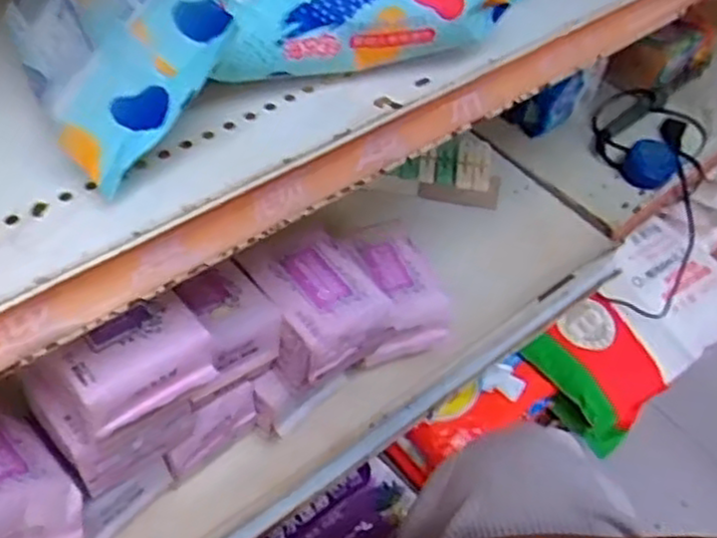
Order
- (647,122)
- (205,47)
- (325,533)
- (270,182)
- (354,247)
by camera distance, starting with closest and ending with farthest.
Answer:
(205,47) → (270,182) → (354,247) → (325,533) → (647,122)

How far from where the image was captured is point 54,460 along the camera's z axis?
1.496ft

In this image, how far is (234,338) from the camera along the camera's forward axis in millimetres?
505

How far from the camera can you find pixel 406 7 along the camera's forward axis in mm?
382

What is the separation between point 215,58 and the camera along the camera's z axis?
309 millimetres

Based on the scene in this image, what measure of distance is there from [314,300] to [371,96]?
17.3cm

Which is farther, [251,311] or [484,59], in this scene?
[251,311]

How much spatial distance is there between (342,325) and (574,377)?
1.733ft

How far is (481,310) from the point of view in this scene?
26.53 inches

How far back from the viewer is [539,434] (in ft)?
1.792

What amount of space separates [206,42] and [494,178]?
1.780 feet

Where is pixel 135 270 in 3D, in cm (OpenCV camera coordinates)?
(-9.8, 0.1, 33.3)

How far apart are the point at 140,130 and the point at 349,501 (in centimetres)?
59.1

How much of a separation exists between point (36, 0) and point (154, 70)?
10.9 cm

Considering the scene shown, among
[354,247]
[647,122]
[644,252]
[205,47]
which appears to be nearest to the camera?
[205,47]

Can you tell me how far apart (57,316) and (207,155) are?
103 mm

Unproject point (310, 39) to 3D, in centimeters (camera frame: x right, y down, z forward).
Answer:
(-2.3, -11.1, 37.0)

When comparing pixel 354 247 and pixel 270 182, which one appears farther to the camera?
pixel 354 247

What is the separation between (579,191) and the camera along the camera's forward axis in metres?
0.827

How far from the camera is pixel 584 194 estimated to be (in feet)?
2.715

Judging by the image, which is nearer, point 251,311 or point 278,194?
point 278,194

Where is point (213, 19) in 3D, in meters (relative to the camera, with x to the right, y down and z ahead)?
(-0.059, -0.101, 0.307)

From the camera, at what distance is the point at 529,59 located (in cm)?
44.9
